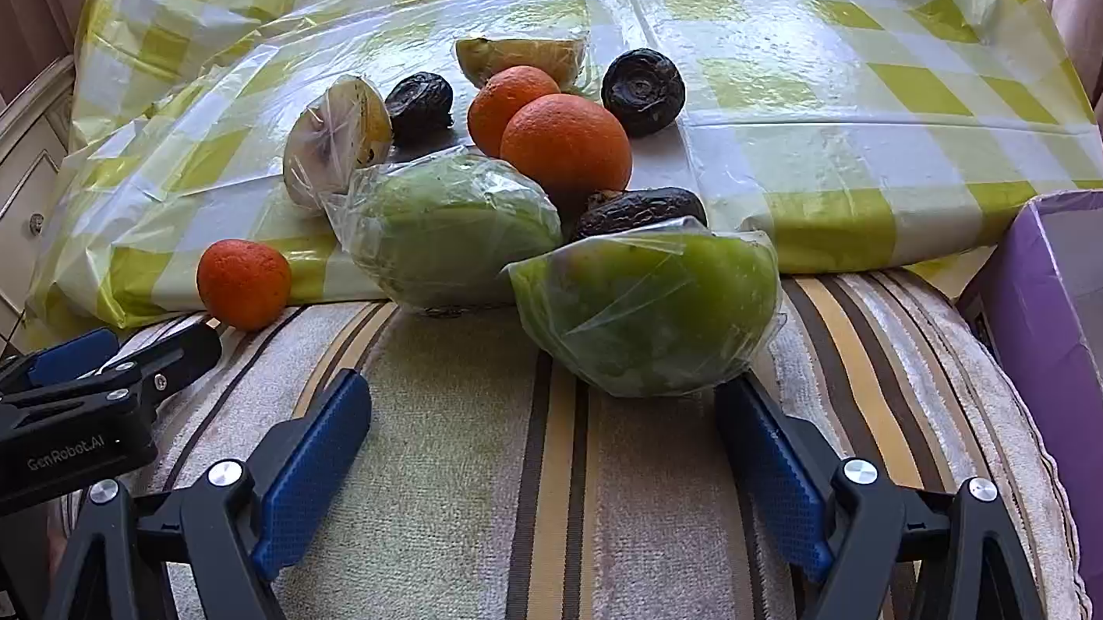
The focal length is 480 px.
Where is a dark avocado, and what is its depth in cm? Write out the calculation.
Pixel: (647, 207)
Edge pixels: (580, 217), (700, 203)
Size in the image = sqrt((700 - 580)^2 + (217 - 203)^2) = 121 px
Physical size ≈ 3.7 cm
Depth = focal length * physical size / size in the image = 480 * 3.7 / 121 = 14.7 cm
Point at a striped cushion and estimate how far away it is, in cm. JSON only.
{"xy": [534, 555], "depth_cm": 7.8}
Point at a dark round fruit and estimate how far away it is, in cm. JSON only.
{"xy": [642, 88], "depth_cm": 19.3}
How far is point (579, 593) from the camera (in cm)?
7.2
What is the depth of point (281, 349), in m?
0.135
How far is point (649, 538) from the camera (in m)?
0.079
